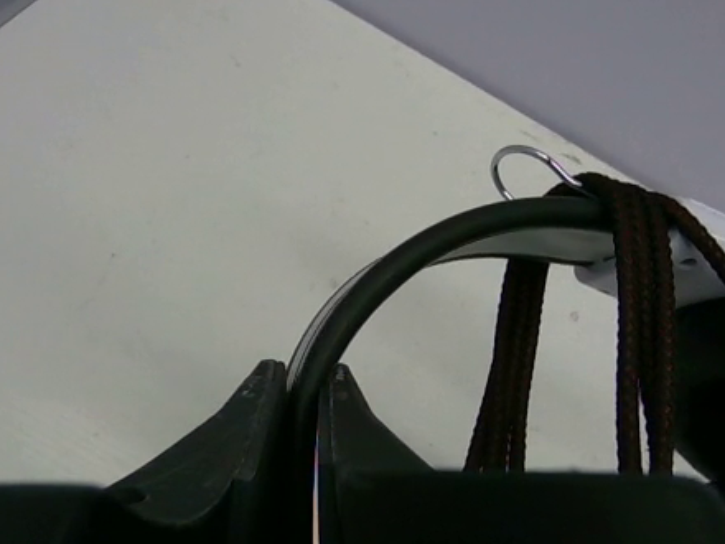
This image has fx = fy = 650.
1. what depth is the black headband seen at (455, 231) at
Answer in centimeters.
about 14.1 centimeters
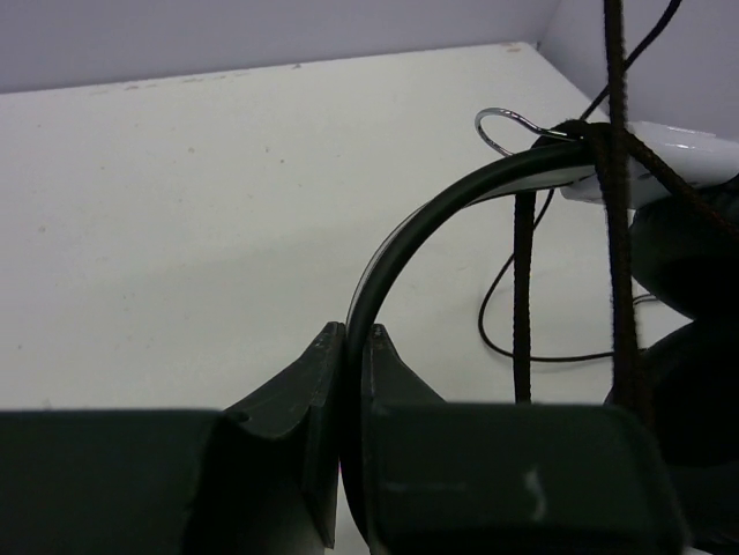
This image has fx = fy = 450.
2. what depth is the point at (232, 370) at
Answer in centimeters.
about 38.6 centimeters
